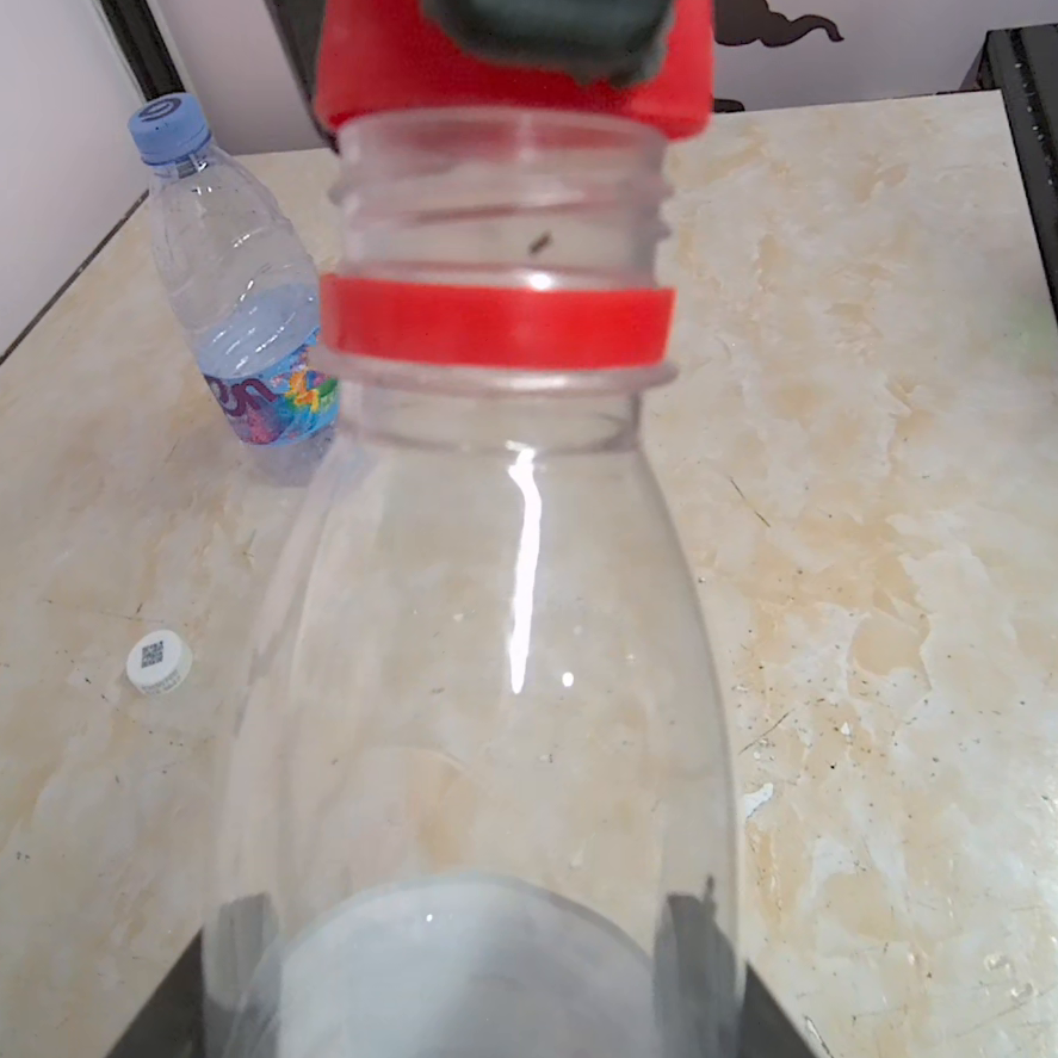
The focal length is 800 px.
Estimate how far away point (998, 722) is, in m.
0.296
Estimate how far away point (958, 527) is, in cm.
35.0
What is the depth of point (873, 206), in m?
0.502
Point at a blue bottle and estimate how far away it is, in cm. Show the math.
Position in the image: (246, 305)
Edge pixels: (168, 297), (300, 238)
Apparent size = √((300 − 168)² + (297 − 238)²) = 145 px
Physical size ≈ 6.9 cm
Distance from the camera = focal length × physical size / apparent size = 800 × 6.9 / 145 = 38.1 cm
